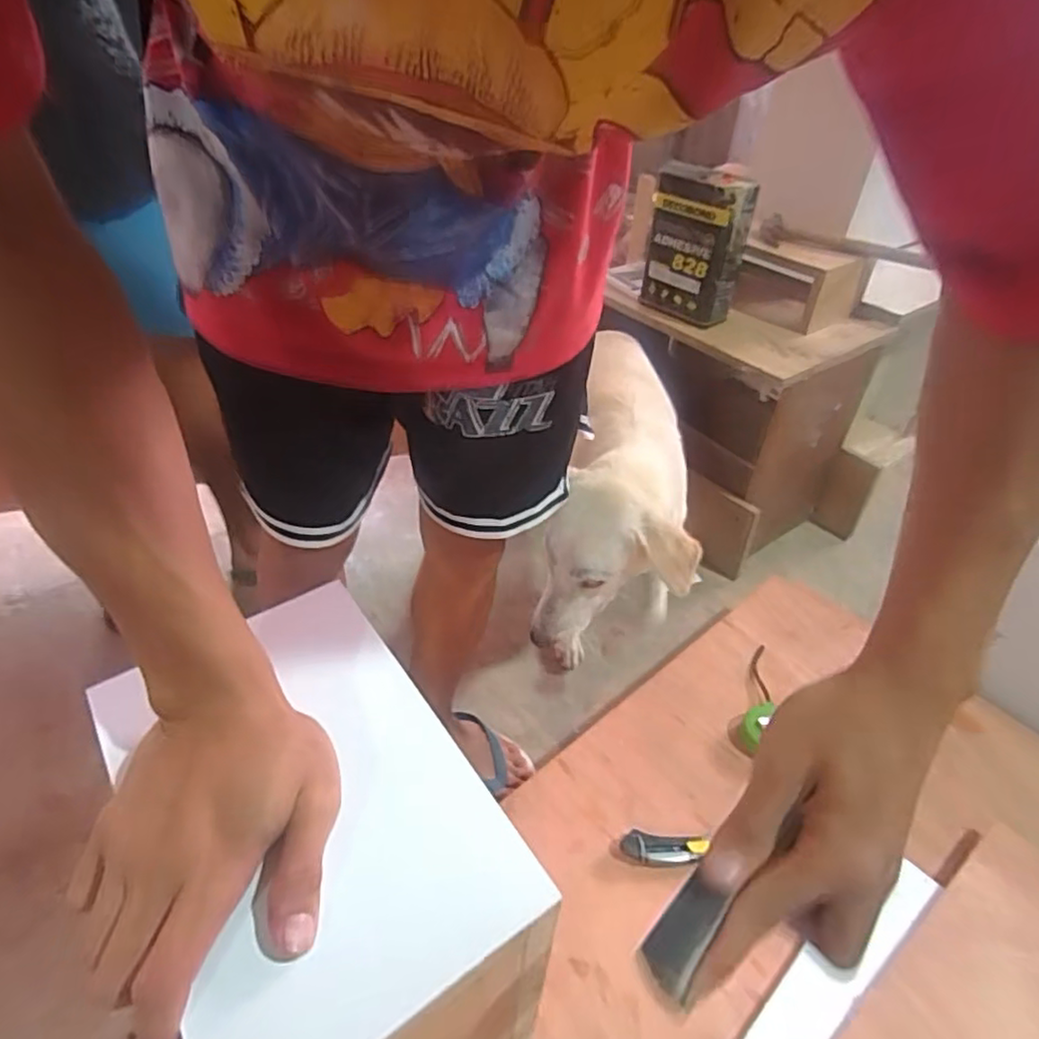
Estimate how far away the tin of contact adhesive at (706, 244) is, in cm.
123.1
